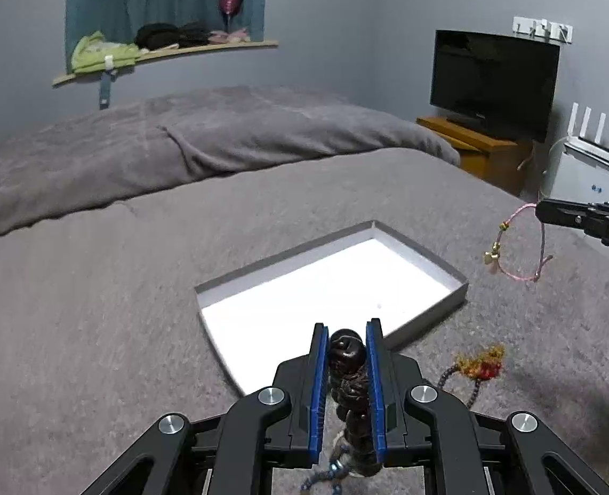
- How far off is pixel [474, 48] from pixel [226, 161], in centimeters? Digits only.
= 130.2
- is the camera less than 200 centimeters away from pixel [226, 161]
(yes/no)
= yes
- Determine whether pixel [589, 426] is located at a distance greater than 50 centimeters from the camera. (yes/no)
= no
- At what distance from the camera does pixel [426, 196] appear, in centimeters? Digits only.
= 65.1
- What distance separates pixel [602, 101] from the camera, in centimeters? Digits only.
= 83.8
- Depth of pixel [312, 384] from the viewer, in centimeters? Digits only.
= 8.3
